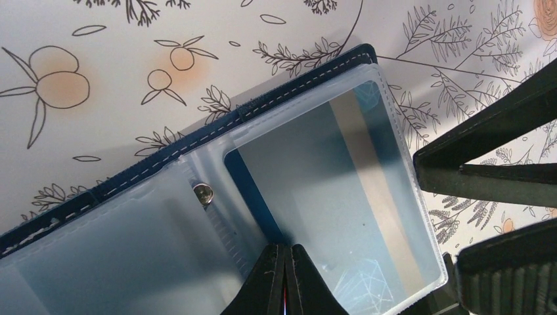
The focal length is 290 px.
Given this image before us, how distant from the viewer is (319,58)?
10.2 centimetres

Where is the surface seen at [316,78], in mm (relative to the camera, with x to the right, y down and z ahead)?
(13, -28, 102)

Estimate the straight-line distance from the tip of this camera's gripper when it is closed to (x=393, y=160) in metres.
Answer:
0.05

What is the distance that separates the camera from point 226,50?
8.7cm

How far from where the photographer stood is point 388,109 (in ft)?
0.32

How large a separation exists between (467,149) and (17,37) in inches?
5.02

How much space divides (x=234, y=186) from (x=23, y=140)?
0.05m

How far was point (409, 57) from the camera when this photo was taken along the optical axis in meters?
0.12

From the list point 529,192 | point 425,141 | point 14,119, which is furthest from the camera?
point 425,141

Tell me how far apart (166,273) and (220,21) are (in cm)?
7.6

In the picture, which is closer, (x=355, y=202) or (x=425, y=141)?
(x=355, y=202)

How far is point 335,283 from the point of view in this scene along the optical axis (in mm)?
105

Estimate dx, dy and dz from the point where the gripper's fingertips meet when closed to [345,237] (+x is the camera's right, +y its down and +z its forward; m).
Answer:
(0.022, -0.005, 0.006)

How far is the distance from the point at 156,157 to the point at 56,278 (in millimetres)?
39

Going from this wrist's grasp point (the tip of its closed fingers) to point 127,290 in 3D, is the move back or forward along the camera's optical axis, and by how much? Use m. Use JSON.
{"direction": "back", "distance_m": 0.017}

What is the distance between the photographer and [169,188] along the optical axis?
79 mm

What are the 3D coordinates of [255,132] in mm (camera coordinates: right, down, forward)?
(-7, -7, 87)

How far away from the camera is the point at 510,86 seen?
160 mm

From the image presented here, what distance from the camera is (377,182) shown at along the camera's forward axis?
0.10m

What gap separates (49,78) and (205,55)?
39 millimetres

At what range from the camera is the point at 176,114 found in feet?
0.27

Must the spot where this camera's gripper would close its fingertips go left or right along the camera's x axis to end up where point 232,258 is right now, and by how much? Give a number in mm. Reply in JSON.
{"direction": "left", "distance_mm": 17}

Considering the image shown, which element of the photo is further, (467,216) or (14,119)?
(467,216)

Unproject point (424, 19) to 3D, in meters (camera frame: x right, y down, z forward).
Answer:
(0.064, -0.061, 0.125)

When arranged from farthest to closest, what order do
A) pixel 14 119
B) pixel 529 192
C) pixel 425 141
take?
pixel 425 141, pixel 529 192, pixel 14 119

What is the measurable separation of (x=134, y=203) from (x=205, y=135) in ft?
0.09

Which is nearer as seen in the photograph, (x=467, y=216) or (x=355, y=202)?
(x=355, y=202)
